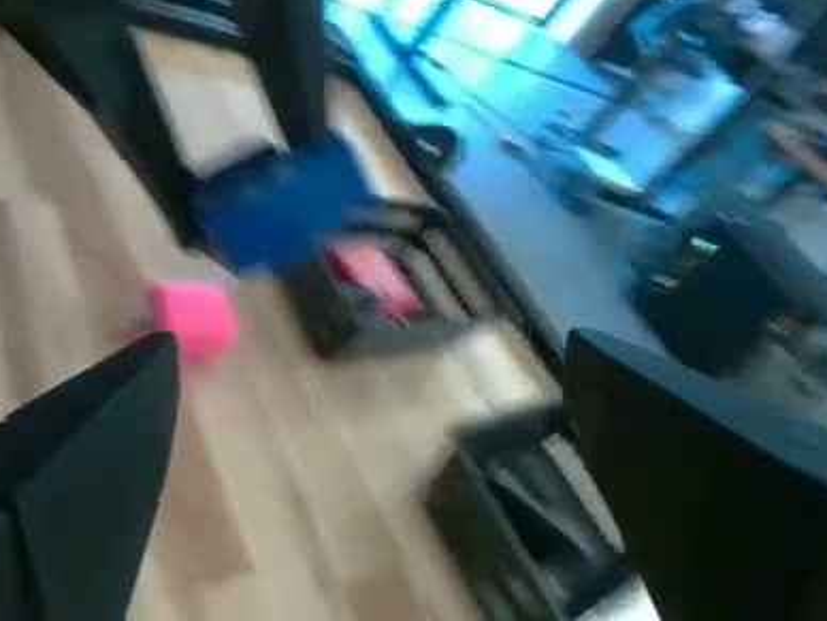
<question>If the hand sits mid-frame, which side of it, right or left, has less room to spare because of the red-pink block at column 190, row 304?</question>
<answer>left</answer>
<question>If the image were displayed upside down on a monitor, which of the small blue block at column 280, row 197 or the red-pink block at column 190, row 304 would a viewer see further up the screen?</question>
<answer>the red-pink block</answer>
<question>Is it correct to say that the small blue block at column 280, row 197 sits farther from the camera than the red-pink block at column 190, row 304?</question>
<answer>no</answer>
<question>Treated as a south-up map, would the red-pink block at column 190, row 304 lie to the north of the small blue block at column 280, row 197?</question>
<answer>yes</answer>
